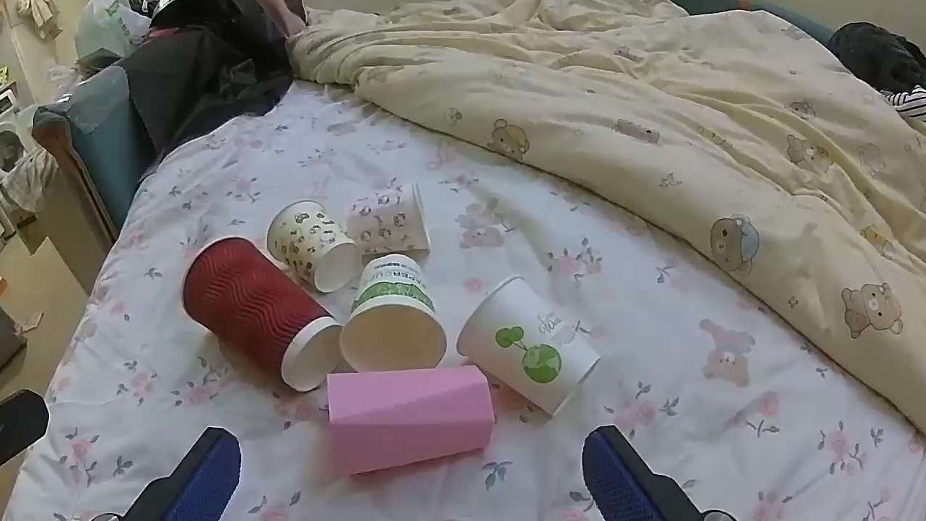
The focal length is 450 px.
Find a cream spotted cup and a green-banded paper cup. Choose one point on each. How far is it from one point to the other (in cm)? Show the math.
Cream spotted cup: pixel (314, 243), depth ≈ 37.4 cm
Green-banded paper cup: pixel (393, 319), depth ≈ 29.2 cm
Offset in the image plane ≈ 9.5 cm
Depth offset = 37.4 - 29.2 = 8.2 cm
Distance = √(offset in the image plane² + depth offset²) = √(9.5² + 8.2²) = 12.5 cm
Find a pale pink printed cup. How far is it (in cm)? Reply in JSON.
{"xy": [390, 222], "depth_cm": 39.8}
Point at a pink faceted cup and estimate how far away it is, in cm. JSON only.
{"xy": [411, 420], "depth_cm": 24.6}
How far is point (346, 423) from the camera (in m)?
0.238
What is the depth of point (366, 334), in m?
0.298
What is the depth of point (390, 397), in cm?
25.2
